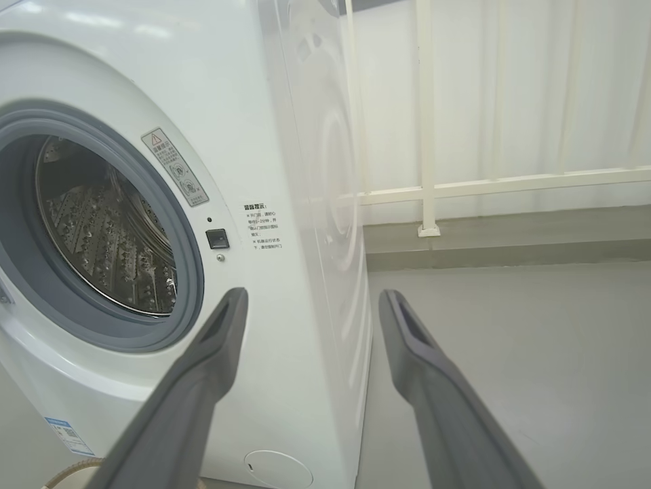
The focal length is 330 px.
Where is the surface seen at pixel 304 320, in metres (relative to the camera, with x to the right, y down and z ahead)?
(-0.021, 0.077, 0.334)

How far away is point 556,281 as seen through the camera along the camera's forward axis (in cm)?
91.5

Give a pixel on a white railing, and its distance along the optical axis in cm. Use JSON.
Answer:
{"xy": [479, 183], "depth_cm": 99.9}

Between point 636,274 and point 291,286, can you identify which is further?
point 636,274

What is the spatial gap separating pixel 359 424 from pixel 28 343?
52.7 centimetres

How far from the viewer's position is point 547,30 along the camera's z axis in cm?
86.5

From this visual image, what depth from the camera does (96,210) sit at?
0.585 m

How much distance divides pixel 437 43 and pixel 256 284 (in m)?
0.913

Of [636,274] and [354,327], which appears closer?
[354,327]

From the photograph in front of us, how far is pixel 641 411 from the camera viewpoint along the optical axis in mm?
556

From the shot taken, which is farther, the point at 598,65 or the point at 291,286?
the point at 598,65

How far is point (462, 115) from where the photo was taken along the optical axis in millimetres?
988

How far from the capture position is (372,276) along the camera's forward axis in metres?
1.094

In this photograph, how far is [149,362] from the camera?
44.8cm

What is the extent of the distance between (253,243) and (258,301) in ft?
0.214

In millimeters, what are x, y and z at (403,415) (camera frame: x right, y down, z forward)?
(142, 313, 615)

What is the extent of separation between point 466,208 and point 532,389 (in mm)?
658

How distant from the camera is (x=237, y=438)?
0.450 m
